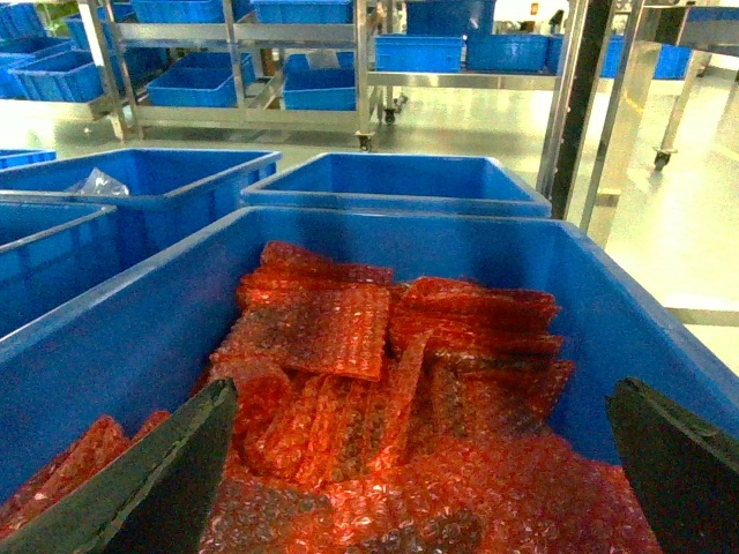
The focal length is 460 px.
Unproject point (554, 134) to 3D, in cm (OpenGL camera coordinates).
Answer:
(27.9, 24.1, -72.6)

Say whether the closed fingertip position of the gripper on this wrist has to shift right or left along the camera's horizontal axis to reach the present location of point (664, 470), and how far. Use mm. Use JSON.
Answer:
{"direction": "right", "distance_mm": 43}

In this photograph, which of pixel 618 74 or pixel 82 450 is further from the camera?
pixel 618 74

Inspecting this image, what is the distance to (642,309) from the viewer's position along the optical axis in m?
0.29

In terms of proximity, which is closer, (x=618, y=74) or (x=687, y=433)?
(x=687, y=433)

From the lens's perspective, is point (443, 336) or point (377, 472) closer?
point (377, 472)

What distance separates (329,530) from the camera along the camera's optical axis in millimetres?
218

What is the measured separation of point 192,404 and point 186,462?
12 mm

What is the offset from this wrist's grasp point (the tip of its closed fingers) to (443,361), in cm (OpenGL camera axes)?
(4.7, -4.0, -29.0)

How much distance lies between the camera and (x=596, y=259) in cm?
36.9

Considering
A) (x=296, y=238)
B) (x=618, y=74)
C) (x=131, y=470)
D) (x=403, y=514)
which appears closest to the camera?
(x=131, y=470)

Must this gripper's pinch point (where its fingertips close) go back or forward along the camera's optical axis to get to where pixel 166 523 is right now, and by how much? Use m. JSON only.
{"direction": "back", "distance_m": 0.028}

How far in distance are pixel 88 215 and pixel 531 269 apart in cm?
46.5

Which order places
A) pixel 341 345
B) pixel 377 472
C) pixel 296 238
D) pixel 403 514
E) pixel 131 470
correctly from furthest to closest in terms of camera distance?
1. pixel 296 238
2. pixel 341 345
3. pixel 377 472
4. pixel 403 514
5. pixel 131 470

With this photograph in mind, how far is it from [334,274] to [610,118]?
0.52 metres

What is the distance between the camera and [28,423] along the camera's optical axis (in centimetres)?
22.8

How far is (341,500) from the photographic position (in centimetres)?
23.3

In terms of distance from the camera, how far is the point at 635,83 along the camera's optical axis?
0.65 meters

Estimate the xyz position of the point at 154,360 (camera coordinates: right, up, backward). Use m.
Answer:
(-0.157, -0.052, -0.326)

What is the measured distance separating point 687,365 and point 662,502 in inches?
7.09

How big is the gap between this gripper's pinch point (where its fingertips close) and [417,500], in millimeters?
150

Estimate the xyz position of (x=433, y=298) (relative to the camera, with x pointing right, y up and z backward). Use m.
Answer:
(0.049, -0.009, -0.400)

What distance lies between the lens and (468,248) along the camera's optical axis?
0.49 meters

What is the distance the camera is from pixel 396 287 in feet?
1.50

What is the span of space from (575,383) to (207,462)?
0.35 meters

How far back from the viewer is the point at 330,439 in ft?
0.94

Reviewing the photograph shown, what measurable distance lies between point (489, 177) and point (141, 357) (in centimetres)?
68.8
